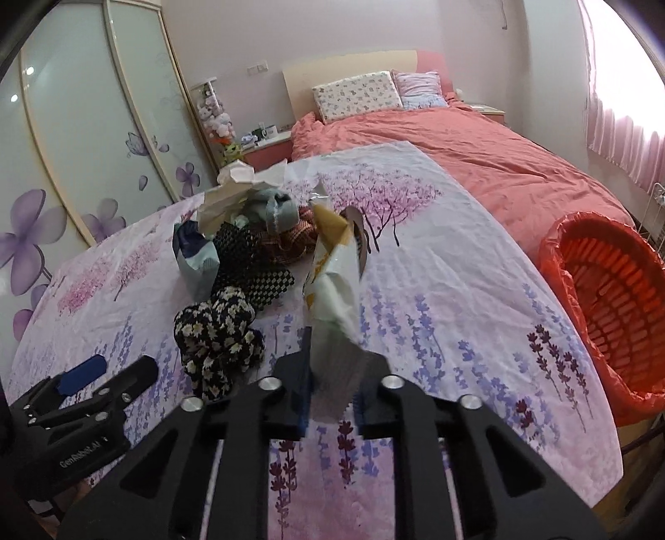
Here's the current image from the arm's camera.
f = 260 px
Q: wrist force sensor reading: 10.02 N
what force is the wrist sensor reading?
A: 10.02 N
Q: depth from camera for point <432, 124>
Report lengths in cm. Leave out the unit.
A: 134.7
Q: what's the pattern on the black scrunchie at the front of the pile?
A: small pale flowers
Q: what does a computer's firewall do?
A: it filters network traffic to block unwanted connections.
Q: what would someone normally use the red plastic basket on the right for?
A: it's normally used for holding things like laundry.
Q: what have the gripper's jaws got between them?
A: a crumpled white and yellow wrapper-like item
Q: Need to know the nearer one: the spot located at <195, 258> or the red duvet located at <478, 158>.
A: spot located at <195, 258>
